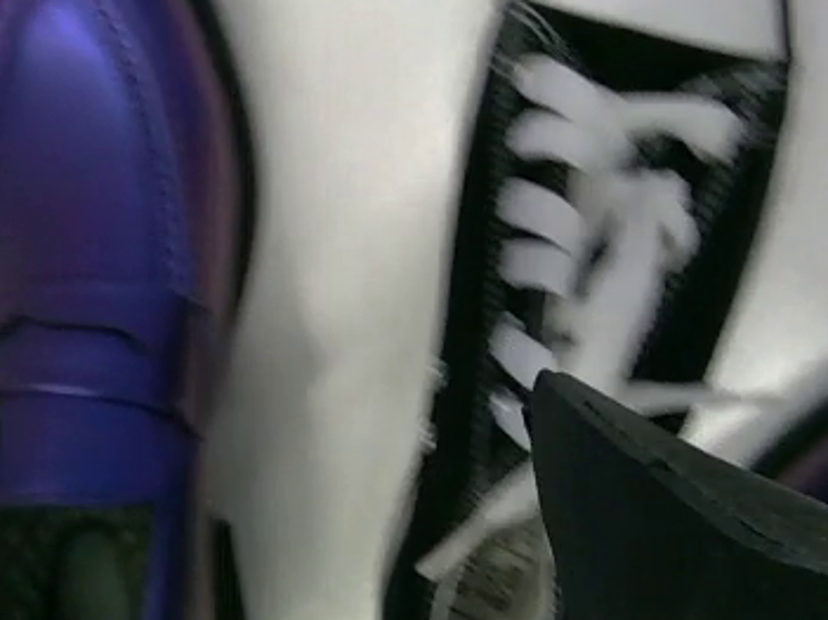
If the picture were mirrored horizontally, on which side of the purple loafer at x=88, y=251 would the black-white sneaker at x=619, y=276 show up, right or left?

left

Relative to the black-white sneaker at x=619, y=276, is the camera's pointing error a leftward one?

yes

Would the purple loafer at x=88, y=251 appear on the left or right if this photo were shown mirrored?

right

